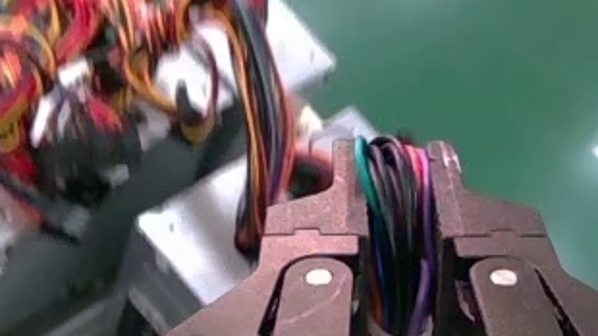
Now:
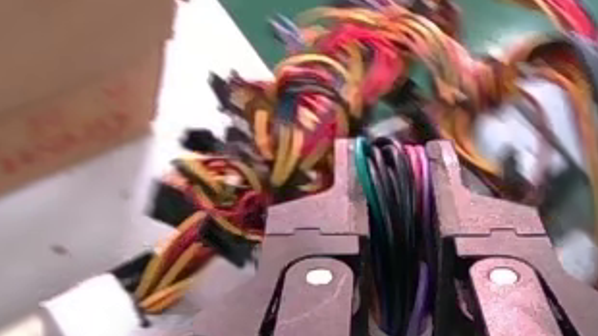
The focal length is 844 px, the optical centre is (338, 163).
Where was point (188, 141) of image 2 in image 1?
out of view
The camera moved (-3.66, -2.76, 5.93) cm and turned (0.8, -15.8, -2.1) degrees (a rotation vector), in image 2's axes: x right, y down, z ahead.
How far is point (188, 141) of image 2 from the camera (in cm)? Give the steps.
Match in image 1: out of view, so can't triangulate
Depth by eye ≈ 44.5 cm
